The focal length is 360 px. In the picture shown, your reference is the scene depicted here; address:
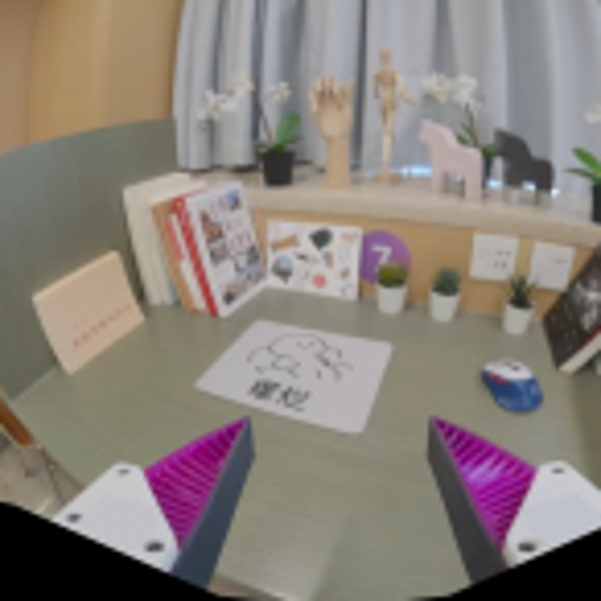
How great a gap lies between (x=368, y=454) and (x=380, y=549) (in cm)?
12.9

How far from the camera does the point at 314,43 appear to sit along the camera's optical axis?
2.777ft

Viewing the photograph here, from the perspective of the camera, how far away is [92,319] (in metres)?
0.596

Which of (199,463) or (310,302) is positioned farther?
(310,302)

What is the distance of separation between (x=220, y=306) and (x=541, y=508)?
2.162 ft

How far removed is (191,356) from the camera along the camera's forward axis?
0.596 meters

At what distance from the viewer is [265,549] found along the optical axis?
297 mm

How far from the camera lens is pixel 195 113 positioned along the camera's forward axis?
102.8 centimetres

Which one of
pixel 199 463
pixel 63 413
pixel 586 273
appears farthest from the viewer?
pixel 586 273

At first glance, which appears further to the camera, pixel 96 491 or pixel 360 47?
pixel 360 47

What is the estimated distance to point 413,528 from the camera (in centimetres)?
30.3

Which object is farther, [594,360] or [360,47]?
[360,47]

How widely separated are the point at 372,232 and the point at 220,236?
298 mm

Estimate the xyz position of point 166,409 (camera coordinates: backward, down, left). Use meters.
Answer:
(-0.484, 0.159, 0.197)

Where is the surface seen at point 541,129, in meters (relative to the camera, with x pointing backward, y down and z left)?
(-0.727, -0.459, -0.640)

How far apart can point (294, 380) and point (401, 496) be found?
0.241 metres

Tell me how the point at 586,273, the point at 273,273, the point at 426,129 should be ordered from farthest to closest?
the point at 273,273
the point at 426,129
the point at 586,273

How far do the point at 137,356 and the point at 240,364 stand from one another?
199 millimetres

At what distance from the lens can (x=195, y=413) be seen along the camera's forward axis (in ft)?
1.563

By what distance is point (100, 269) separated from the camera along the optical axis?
2.019 ft

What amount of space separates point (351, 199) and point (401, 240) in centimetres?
12.5

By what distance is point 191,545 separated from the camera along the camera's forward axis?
0.242 feet

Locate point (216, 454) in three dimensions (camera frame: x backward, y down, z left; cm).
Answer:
(-12.8, 6.0, 3.4)
